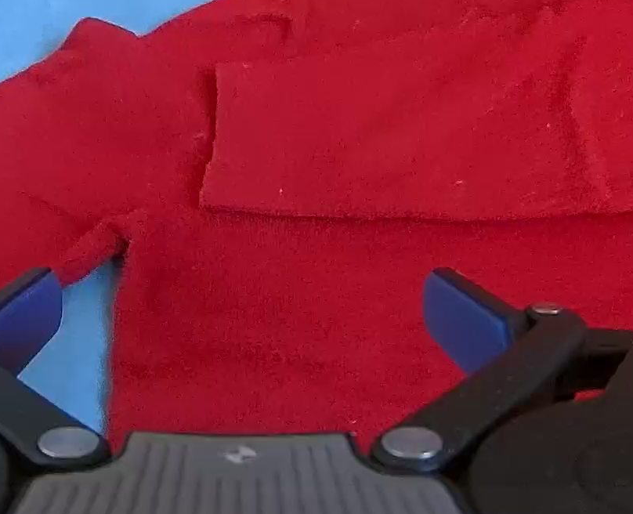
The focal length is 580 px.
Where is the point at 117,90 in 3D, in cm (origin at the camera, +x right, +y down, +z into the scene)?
(-8.9, -7.4, 24.3)

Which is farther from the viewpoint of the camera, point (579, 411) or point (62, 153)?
point (62, 153)

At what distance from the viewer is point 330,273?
193mm

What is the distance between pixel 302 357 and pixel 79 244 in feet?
0.305

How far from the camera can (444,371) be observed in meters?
0.176

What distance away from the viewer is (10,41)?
27.2cm

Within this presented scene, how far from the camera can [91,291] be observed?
0.196 m

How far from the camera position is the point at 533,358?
3.25 inches

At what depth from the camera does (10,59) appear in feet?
0.868

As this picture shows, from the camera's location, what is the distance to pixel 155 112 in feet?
0.775

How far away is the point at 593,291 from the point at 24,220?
213 millimetres

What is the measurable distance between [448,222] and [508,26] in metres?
0.115

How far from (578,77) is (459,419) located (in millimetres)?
209

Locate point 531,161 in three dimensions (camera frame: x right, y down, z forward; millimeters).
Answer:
(82, -33, 208)

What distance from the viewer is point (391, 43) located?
245mm

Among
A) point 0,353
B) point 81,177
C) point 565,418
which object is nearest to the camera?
point 565,418

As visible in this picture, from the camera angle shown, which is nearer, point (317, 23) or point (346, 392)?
point (346, 392)
